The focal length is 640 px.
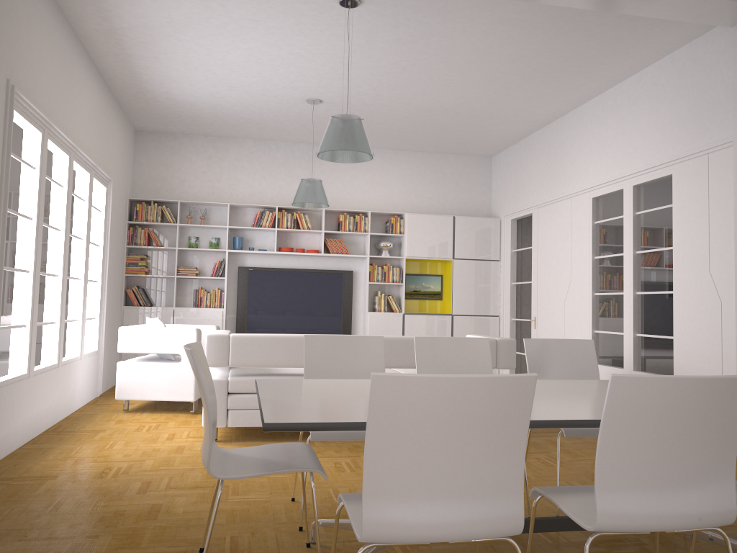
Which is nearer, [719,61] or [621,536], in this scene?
[621,536]

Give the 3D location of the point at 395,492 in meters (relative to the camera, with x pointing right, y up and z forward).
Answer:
(0.07, -0.63, 1.75)

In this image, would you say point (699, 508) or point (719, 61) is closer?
point (699, 508)

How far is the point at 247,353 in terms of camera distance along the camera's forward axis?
5.08m

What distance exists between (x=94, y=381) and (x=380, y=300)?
13.0ft

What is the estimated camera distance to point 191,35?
5.77m

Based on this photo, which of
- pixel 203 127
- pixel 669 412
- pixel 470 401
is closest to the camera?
pixel 470 401

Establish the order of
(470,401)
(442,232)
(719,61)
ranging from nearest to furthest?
(470,401) → (719,61) → (442,232)

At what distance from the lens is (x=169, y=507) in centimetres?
342

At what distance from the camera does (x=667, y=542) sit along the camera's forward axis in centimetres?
308

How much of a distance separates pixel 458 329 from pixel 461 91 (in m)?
3.71

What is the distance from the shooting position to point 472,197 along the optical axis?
32.8 feet

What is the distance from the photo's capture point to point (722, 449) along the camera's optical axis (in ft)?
6.38

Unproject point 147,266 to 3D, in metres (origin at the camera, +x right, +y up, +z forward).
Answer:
(-3.06, -0.04, 8.84)

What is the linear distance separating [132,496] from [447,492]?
2.49 m

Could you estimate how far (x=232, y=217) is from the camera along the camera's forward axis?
917cm

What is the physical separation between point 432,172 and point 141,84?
452 centimetres

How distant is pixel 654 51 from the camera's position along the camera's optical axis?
231 inches

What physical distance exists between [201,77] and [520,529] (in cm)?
614

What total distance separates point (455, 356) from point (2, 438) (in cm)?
313

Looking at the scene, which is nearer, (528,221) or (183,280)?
(183,280)

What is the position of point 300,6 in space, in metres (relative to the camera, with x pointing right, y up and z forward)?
(-0.55, 2.07, 5.15)

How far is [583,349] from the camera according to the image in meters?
4.02
